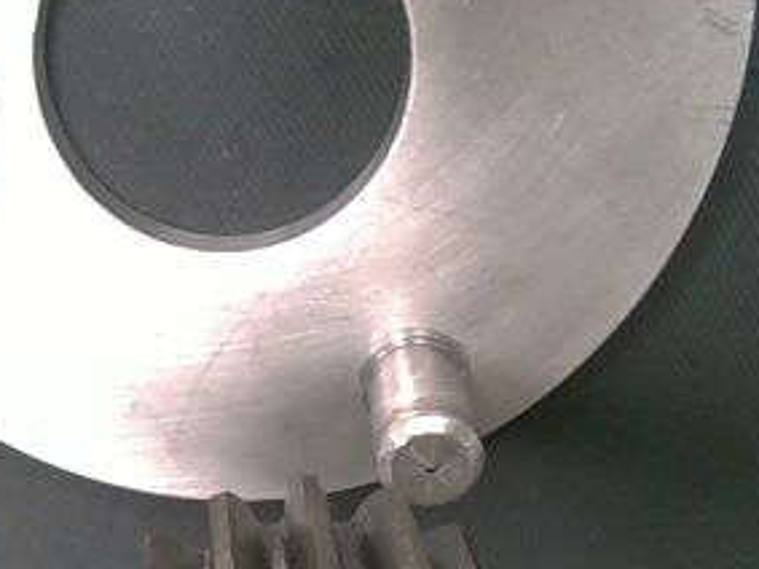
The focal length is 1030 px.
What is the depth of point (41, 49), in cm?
14.1
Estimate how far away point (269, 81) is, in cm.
14.4
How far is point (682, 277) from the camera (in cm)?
15.5
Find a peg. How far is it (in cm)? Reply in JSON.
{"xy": [414, 414], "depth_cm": 13.9}
